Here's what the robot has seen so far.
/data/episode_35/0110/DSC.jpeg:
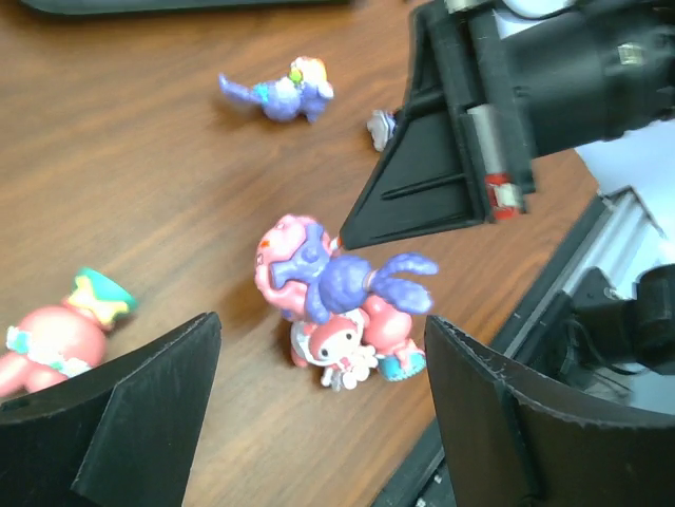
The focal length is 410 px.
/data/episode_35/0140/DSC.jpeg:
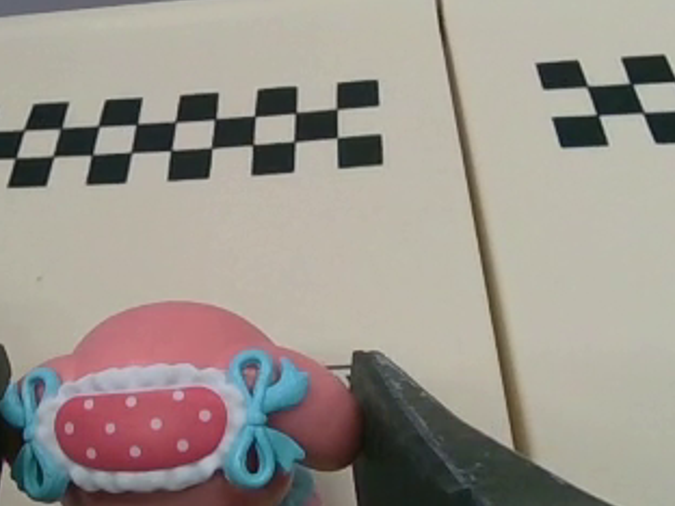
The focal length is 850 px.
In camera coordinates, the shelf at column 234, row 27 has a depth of 277 millimetres.
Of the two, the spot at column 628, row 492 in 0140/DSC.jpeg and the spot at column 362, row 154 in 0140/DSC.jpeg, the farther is the spot at column 362, row 154 in 0140/DSC.jpeg.
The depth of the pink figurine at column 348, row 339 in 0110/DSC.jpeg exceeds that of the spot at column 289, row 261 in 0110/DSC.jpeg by 57 millimetres.
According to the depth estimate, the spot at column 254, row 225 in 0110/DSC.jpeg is 312 millimetres from the camera.
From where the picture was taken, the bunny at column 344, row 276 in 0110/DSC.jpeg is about 216 millimetres away.
